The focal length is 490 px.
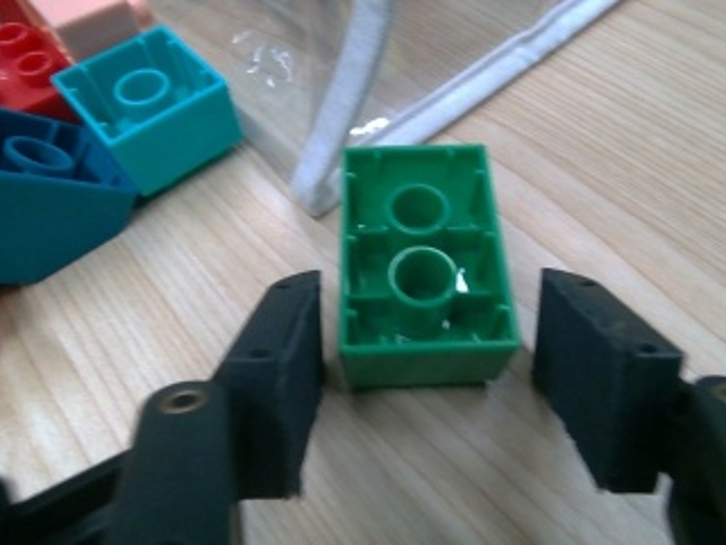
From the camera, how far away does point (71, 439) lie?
0.342 feet

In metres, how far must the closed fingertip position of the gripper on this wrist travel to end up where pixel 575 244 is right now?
0.042

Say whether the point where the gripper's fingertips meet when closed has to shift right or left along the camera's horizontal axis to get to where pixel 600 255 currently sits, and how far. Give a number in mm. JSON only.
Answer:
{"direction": "right", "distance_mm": 44}

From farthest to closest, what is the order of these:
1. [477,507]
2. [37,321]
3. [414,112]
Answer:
[414,112] > [37,321] > [477,507]

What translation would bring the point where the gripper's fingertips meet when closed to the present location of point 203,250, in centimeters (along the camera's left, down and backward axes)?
(5.5, -1.2, -1.4)

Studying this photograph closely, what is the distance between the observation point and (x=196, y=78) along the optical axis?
0.130 m

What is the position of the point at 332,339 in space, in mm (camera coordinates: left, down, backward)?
(7, 15, -109)

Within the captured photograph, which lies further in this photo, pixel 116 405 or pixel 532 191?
pixel 532 191

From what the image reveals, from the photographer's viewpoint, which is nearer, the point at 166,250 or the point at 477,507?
the point at 477,507

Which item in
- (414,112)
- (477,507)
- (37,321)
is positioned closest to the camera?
(477,507)

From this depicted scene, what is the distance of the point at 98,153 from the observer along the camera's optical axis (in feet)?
0.430

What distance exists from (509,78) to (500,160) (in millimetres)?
32

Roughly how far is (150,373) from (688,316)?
0.123 m

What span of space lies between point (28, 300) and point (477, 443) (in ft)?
0.356

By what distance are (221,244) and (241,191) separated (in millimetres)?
17

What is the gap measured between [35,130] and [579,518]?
15.3 centimetres

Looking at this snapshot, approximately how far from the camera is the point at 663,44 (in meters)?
0.159

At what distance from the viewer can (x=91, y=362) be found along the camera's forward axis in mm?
112

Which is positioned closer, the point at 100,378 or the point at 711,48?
the point at 100,378

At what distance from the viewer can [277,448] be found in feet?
0.223

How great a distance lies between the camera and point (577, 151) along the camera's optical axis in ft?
0.449

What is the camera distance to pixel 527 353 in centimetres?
10.8

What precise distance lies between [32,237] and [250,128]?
6.2cm

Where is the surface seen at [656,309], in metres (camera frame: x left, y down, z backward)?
(-0.069, 0.009, -0.111)

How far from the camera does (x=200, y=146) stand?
13.0cm

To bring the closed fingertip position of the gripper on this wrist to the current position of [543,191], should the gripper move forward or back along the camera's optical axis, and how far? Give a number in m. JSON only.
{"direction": "forward", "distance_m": 0.018}

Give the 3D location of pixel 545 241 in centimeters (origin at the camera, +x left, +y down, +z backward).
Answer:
(-4.6, -0.8, -12.2)
